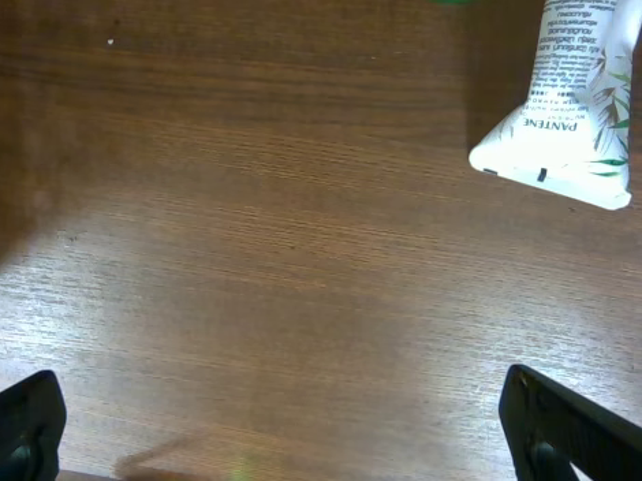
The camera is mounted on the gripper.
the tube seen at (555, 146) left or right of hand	Right
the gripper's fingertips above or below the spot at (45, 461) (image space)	Above
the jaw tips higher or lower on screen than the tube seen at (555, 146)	Lower
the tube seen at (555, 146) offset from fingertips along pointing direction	132 millimeters
